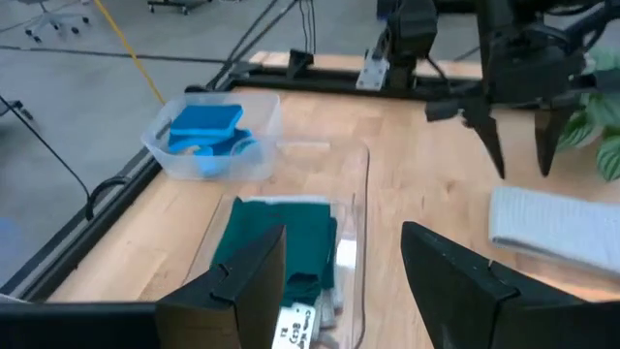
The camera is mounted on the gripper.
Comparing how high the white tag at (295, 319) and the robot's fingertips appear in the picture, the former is lower.
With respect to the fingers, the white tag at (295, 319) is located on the left.
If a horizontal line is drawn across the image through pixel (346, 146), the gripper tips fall below it.
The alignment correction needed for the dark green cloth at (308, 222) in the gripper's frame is 0.6 inches left and 4.7 inches down.
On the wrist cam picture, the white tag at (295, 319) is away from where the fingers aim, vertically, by 7.2 inches down.
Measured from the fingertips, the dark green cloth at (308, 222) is 10.3 inches away.
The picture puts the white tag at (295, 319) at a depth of 12.3 inches.
